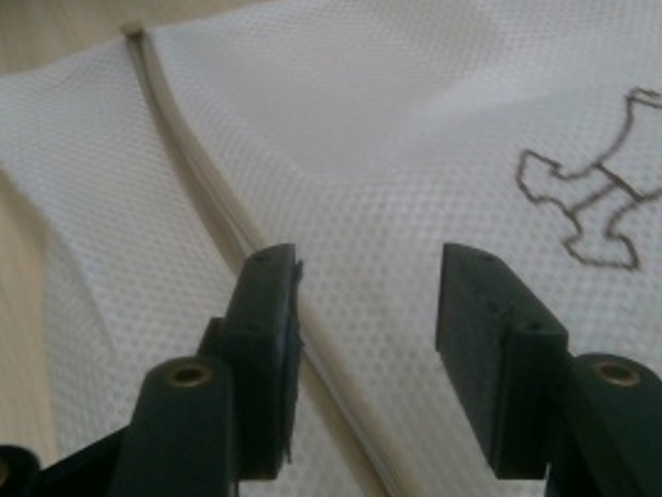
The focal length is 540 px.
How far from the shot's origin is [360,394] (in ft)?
0.482

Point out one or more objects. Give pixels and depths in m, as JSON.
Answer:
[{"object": "zipper", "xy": [217, 188], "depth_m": 0.194}]

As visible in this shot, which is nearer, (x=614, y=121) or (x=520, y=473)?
(x=520, y=473)

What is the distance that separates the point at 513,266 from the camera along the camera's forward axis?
149 millimetres

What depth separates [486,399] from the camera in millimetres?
77

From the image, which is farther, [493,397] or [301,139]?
[301,139]

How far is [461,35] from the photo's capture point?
0.802ft

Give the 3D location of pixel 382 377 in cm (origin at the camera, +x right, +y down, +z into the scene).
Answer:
(1.4, 3.5, 14.6)

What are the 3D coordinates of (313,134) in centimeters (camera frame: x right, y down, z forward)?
(-0.7, -4.5, 21.2)

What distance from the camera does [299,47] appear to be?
0.252 meters

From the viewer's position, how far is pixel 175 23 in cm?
27.0

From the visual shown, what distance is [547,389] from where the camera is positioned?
0.071 m

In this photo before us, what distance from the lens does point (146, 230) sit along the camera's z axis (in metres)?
0.188

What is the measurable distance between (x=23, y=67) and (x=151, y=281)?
15.2 centimetres

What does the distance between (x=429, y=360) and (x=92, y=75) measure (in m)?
0.196

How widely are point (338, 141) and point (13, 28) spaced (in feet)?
0.611

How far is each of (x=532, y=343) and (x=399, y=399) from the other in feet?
0.257

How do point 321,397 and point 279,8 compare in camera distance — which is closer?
point 321,397
